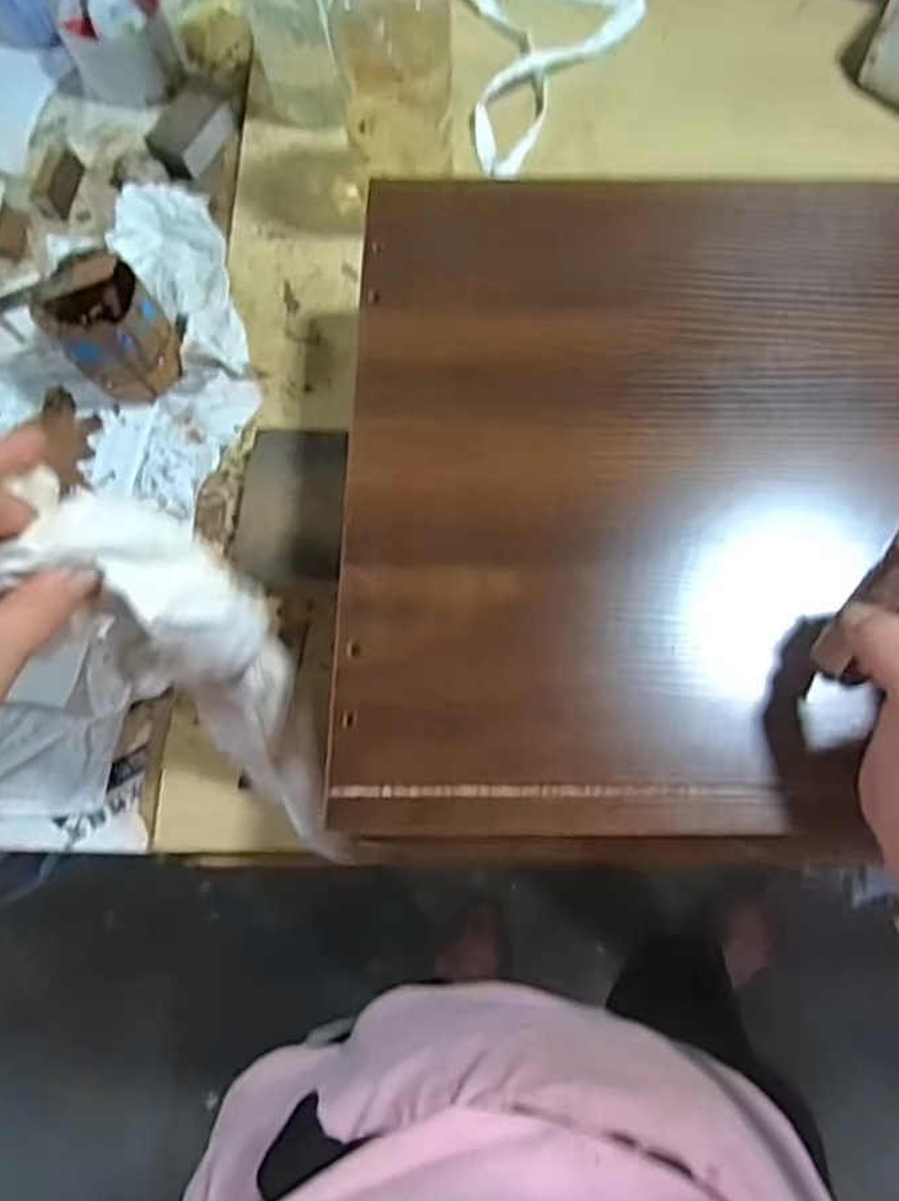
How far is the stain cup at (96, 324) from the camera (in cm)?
52.4
